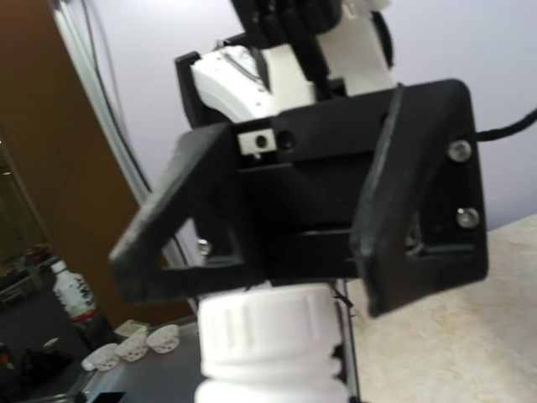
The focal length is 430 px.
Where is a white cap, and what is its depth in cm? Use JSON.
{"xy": [282, 322], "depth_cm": 7.7}
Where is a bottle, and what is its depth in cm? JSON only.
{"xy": [73, 293], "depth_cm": 88.0}
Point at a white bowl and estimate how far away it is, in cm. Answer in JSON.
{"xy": [163, 340], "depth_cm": 80.3}
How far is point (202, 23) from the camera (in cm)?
71.8
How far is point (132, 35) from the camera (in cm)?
73.8
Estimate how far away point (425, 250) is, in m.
0.126
